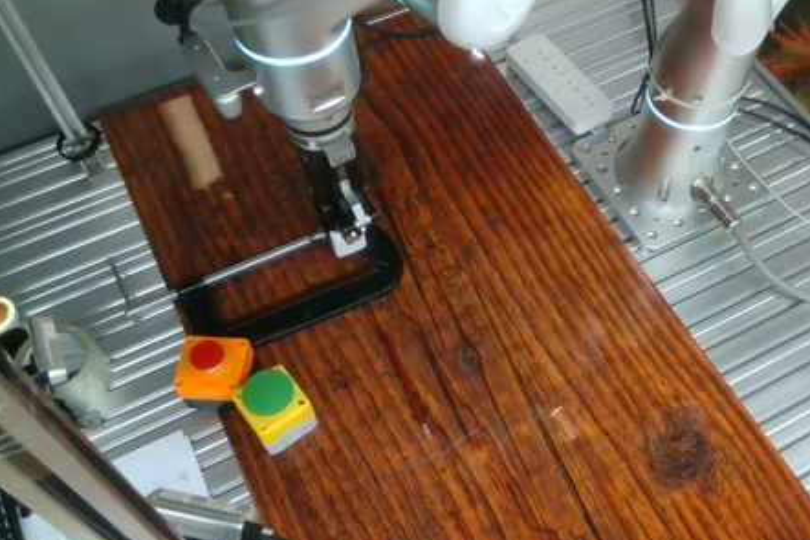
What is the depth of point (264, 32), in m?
0.680
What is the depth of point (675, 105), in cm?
108.7
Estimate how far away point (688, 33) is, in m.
1.001
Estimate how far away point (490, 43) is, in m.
0.685
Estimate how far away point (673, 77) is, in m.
1.057
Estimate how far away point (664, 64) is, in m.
1.061
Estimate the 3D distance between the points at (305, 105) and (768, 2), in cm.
53.8
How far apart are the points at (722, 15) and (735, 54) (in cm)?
7.9
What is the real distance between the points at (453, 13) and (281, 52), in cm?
15.5
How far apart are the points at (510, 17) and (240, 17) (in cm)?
21.6
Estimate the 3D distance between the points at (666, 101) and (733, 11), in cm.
18.0
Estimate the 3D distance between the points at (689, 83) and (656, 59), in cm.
6.0
